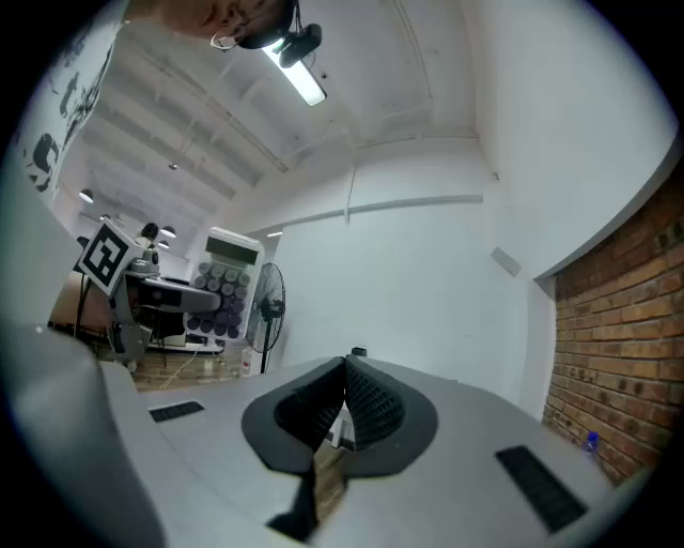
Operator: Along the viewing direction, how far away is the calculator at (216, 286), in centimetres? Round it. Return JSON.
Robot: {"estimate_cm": 19}
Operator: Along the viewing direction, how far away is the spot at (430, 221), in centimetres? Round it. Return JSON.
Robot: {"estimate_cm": 125}
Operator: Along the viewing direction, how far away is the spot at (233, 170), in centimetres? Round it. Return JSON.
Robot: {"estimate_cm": 286}
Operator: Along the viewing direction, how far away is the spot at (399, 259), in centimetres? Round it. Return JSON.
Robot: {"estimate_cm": 129}
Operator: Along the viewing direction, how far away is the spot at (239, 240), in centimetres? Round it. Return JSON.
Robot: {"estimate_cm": 21}
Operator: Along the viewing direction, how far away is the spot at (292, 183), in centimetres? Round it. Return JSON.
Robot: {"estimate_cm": 251}
